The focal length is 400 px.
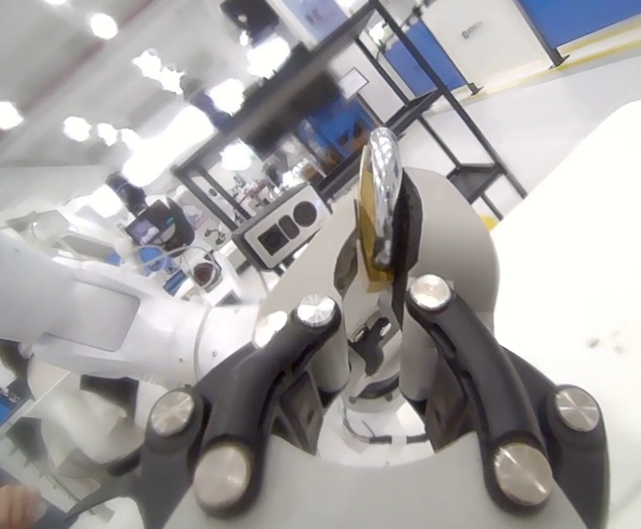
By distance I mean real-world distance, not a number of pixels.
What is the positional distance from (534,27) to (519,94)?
0.578 meters

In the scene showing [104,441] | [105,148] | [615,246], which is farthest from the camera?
[105,148]

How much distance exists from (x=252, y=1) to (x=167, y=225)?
8.831 feet

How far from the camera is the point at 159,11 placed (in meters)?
4.918

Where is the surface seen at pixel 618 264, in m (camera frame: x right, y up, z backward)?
(0.306, -0.004, -0.366)

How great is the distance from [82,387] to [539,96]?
318.7cm

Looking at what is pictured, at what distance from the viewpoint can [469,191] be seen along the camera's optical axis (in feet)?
4.165

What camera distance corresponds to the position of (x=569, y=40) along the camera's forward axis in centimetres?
248.4

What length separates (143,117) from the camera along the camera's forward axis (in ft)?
20.049

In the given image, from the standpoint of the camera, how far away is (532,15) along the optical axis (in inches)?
100.21

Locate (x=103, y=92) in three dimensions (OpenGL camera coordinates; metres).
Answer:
(-2.940, 2.335, -5.561)

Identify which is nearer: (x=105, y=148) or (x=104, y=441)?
(x=104, y=441)

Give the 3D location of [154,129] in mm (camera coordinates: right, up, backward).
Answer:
(-2446, 2000, -6103)

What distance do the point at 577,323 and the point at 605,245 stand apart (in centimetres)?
10.6

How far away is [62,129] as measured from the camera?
5.811 metres

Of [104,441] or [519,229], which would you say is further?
[104,441]

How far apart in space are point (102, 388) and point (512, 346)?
141.7cm

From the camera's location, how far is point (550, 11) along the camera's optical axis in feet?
7.862

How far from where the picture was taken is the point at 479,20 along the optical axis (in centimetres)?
318.5

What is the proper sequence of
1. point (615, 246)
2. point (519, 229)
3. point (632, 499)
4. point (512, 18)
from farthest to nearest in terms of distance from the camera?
point (512, 18)
point (519, 229)
point (615, 246)
point (632, 499)

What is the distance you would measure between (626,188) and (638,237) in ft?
0.312

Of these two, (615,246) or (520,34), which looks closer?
(615,246)

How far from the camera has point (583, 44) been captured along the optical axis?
252.6 centimetres
